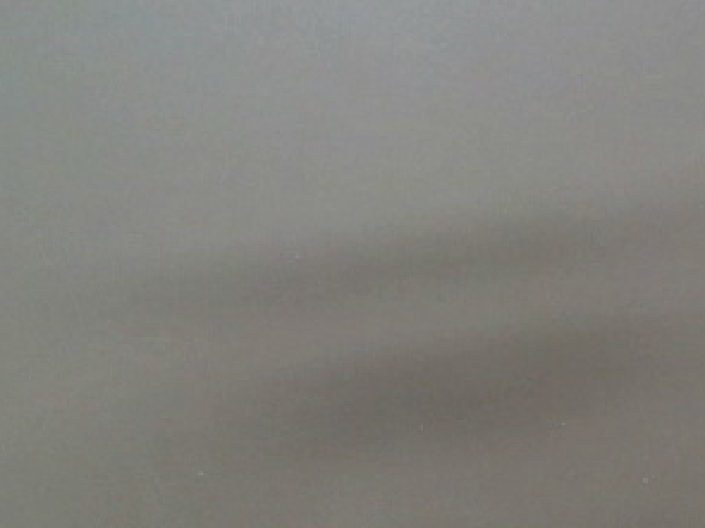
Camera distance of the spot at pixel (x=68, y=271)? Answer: 58.9 centimeters
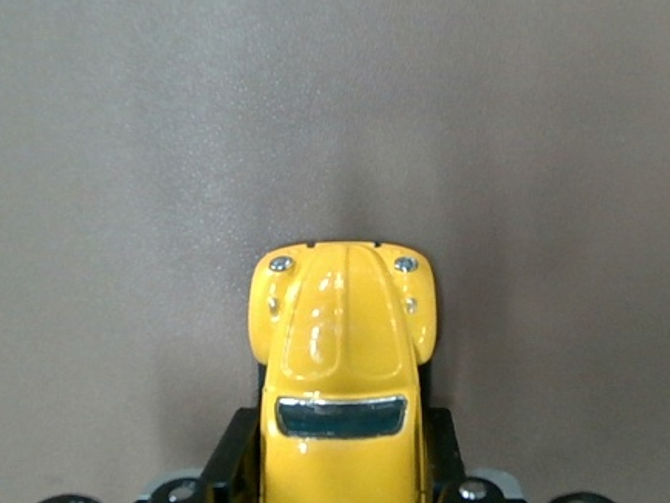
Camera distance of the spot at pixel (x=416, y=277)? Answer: 14.3 centimeters
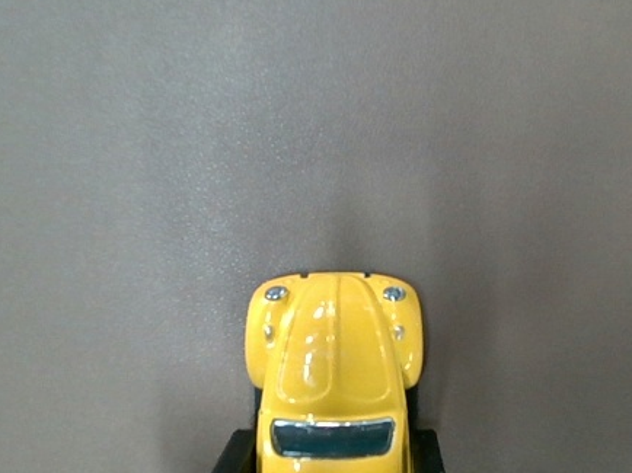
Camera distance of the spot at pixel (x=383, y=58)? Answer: 15.8 centimeters
